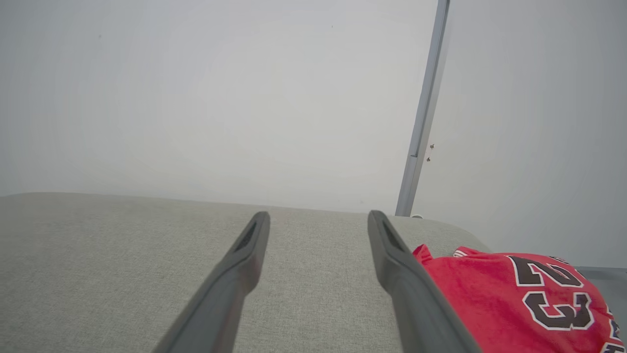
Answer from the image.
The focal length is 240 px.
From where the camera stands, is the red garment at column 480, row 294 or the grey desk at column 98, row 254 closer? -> The red garment
